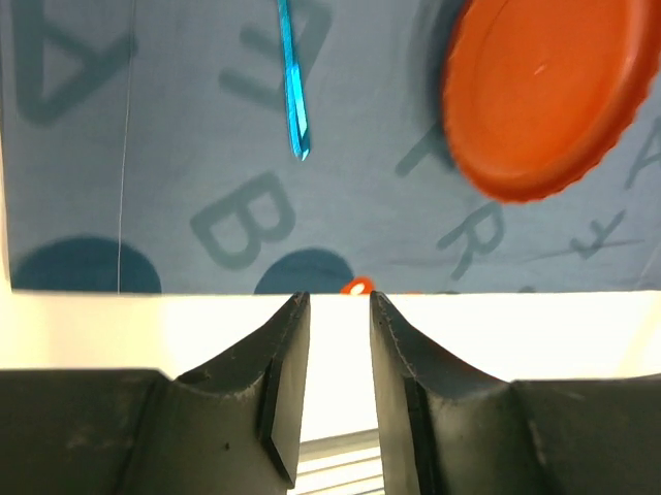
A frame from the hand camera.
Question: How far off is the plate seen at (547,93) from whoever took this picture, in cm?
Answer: 26.8cm

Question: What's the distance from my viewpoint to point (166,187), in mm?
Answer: 212mm

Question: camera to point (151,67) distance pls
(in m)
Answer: 0.186m

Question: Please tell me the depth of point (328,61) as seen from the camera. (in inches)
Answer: 8.4in

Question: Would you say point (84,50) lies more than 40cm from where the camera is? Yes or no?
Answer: no

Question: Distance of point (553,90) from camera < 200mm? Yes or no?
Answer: no

